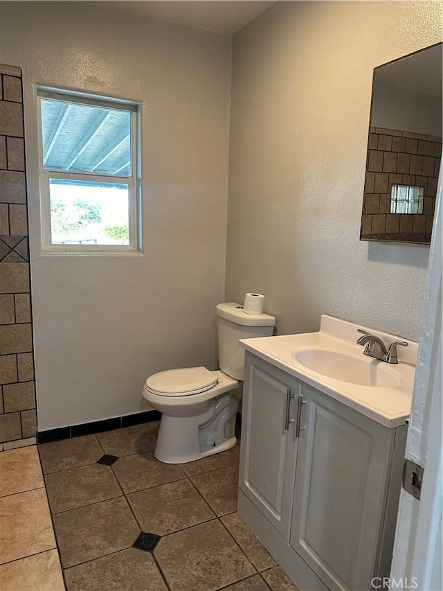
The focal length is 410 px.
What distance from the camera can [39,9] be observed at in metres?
2.13

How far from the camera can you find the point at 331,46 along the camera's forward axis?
1.86 meters

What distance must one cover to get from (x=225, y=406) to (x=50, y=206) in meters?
1.58

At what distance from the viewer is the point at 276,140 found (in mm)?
2258

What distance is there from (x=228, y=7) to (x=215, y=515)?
104 inches

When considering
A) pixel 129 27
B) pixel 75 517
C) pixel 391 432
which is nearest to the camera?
pixel 391 432

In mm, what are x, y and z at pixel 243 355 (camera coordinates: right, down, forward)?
(127, 349, 2367)

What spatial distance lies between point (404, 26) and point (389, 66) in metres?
0.13

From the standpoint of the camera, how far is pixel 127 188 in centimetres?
259

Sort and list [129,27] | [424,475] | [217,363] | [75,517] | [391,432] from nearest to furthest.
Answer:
[424,475], [391,432], [75,517], [129,27], [217,363]

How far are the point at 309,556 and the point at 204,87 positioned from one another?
2.58 meters

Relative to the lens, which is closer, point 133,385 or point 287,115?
point 287,115

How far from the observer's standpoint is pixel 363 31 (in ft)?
5.52

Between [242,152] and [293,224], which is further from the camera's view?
[242,152]

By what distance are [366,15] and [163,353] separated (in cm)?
213

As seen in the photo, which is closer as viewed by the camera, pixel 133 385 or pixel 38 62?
pixel 38 62

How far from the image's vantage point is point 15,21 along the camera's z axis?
2102 mm

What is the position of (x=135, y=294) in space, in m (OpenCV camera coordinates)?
(-0.55, 0.00, 2.61)

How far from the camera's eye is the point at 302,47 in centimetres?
203

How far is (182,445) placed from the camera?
7.62 ft

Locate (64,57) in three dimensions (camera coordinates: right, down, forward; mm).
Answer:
(-858, -1297, 2223)

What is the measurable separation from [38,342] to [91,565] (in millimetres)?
1248

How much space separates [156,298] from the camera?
2.68 m
